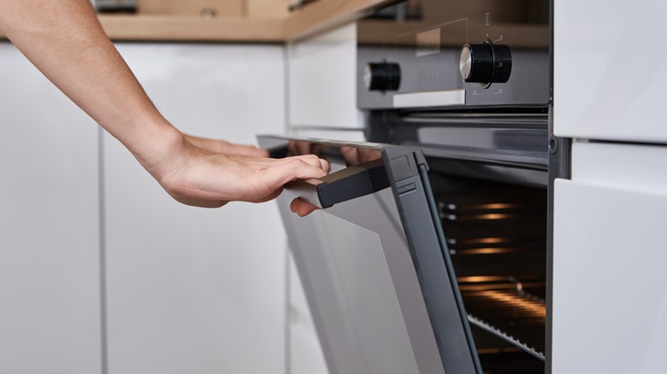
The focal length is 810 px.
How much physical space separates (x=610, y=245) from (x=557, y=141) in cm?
11

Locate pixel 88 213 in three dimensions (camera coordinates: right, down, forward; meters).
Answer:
(-0.47, 0.05, 1.57)

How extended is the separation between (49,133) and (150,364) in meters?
0.50

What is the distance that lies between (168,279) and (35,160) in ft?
1.12

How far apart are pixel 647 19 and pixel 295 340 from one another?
121cm

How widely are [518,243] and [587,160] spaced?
511 mm

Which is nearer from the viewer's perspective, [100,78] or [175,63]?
[100,78]

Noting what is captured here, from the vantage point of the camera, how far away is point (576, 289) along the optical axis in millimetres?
589

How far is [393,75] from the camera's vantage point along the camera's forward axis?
103 cm

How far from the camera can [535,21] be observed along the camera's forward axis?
67cm

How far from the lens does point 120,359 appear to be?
5.27ft

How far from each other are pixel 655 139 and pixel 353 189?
0.23 m

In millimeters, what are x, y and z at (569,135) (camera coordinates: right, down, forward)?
(175, -38, 600)

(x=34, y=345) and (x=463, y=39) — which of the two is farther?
(x=34, y=345)

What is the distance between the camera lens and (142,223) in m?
1.58

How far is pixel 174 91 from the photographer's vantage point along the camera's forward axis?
5.21 ft

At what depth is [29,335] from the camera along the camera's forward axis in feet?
5.15

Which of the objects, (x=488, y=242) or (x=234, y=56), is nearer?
(x=488, y=242)

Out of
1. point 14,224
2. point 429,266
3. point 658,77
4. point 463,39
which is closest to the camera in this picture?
point 658,77

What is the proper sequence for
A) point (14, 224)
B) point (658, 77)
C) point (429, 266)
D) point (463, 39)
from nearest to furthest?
1. point (658, 77)
2. point (429, 266)
3. point (463, 39)
4. point (14, 224)

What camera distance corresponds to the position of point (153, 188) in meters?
1.58

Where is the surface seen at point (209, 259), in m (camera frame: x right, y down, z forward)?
(-0.25, 0.14, 1.62)

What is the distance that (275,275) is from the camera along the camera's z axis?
1.66 m
